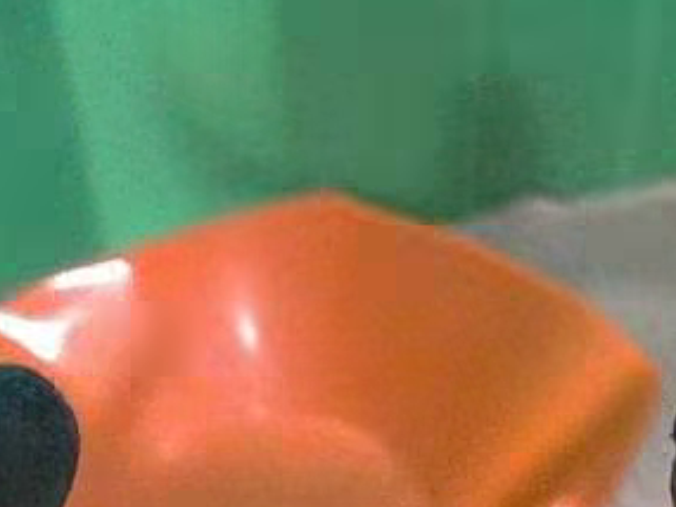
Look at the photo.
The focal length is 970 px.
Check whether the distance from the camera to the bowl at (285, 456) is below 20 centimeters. No.
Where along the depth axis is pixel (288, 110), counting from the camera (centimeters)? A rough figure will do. About 39 centimeters.
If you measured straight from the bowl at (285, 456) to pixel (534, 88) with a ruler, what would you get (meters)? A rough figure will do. About 0.20 meters.
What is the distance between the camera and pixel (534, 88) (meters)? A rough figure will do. About 0.42 meters.
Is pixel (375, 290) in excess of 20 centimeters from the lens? Yes.
